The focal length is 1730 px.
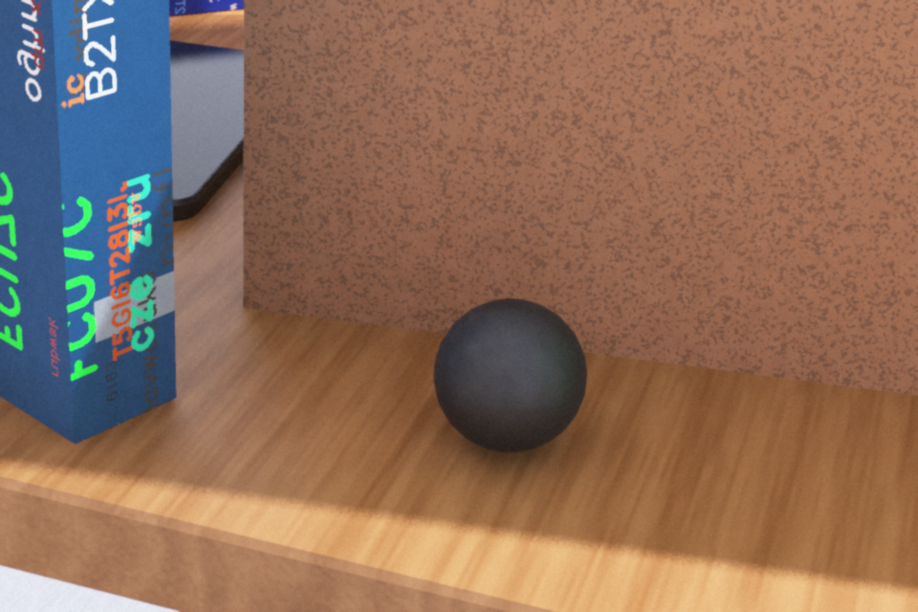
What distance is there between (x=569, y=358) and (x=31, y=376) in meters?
0.149

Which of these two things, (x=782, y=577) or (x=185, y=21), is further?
(x=185, y=21)

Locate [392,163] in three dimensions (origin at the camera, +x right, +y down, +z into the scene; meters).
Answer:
(-0.020, -0.043, 0.521)

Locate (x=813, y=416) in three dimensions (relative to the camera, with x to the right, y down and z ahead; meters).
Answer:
(0.105, 0.033, 0.514)

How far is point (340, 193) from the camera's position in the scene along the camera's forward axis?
528 millimetres

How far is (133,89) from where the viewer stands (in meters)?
0.446

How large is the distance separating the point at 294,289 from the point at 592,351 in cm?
9.6

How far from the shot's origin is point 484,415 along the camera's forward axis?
18.30 inches

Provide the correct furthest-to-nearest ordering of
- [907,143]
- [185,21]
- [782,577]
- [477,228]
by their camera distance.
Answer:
[185,21]
[477,228]
[907,143]
[782,577]

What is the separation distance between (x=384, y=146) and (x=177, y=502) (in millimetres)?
129

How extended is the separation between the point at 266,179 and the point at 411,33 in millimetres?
67

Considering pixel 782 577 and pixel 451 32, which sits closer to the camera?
pixel 782 577

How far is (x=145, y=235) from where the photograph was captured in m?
0.468

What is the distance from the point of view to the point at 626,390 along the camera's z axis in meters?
0.521

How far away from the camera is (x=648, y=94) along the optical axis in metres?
0.498

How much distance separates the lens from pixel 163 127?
459 mm

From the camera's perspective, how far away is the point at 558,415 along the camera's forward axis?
46.8 centimetres

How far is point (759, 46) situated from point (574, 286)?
0.094 metres

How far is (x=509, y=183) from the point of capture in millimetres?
518

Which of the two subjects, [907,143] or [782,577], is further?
[907,143]

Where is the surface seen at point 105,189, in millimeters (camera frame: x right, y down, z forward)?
(-92, -30, 451)

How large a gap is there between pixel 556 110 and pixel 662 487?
0.114 metres

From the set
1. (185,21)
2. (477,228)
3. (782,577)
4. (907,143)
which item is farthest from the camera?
(185,21)
